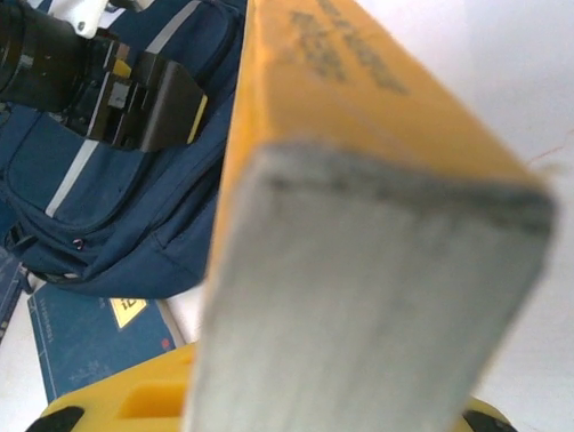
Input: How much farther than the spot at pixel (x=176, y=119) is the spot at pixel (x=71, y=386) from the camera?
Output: 7.2 cm.
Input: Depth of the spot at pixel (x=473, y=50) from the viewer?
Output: 35.4 cm.
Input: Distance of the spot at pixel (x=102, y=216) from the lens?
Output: 33.1 cm.
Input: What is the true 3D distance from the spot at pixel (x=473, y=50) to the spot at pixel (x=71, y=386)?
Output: 42.1 cm.
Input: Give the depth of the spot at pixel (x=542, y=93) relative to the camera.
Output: 31.6 cm.
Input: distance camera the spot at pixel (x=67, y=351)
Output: 37.7 cm.
